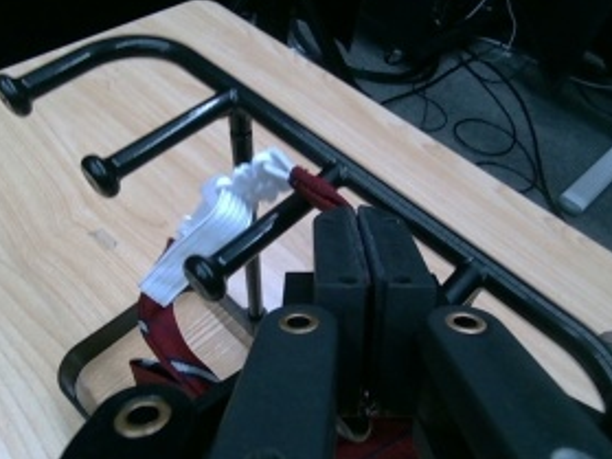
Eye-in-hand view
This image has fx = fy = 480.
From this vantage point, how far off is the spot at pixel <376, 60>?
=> 64.4 inches
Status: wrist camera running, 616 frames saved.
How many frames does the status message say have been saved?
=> The status message says 616 frames have been saved.
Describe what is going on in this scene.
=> A black gripper reaches over a black metal rack standing on a light wooden table. A dark red fabric item with a gathered white band hangs on one of the rack's arms. Dark cables lie on the floor beyond the table.
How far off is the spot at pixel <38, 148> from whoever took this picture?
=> 15.4 inches
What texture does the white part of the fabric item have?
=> Ribbed and gathered
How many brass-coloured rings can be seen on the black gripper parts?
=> There are three brass-coloured rings.
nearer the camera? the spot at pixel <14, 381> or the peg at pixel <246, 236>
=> the peg at pixel <246, 236>
